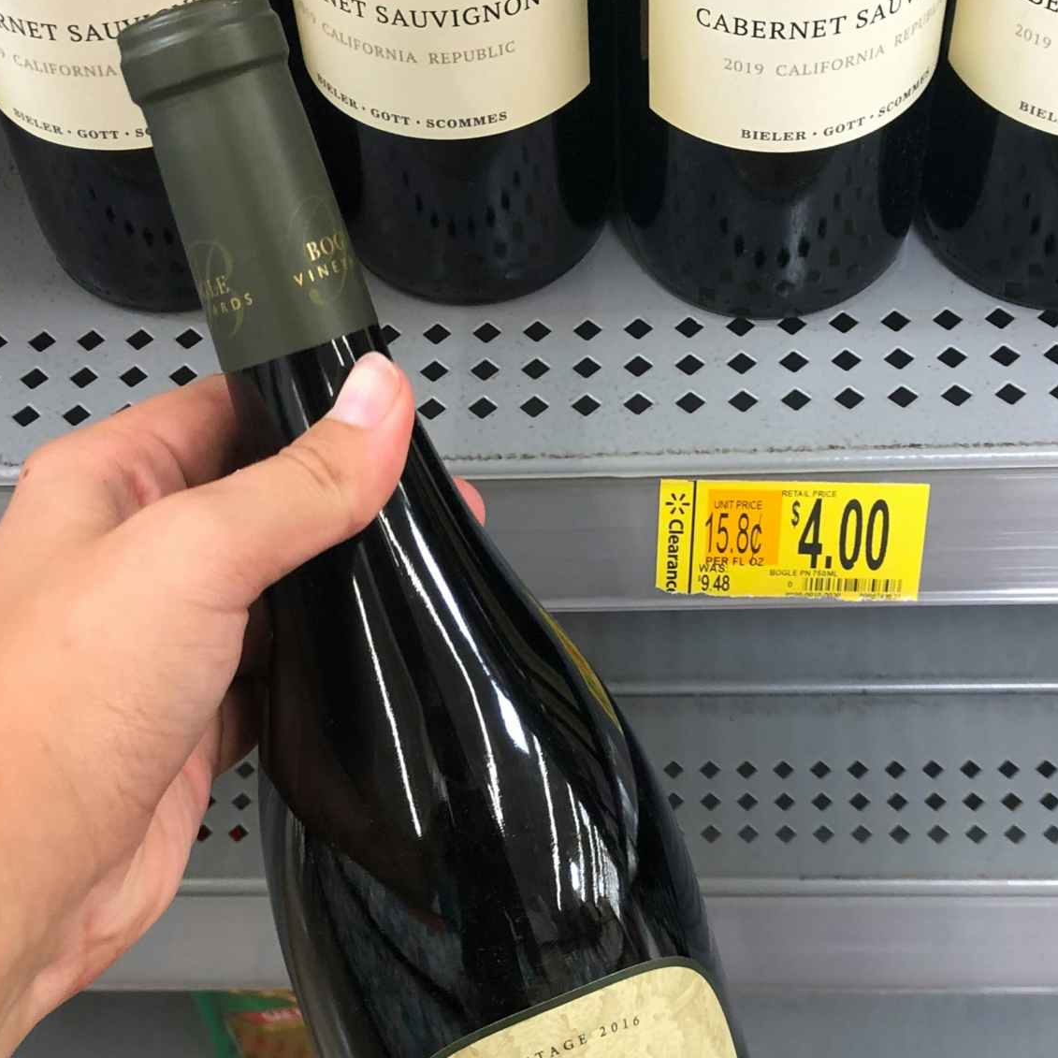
the yellow clearance price tag at pixel (791, 539) length (centimetres): 6.3
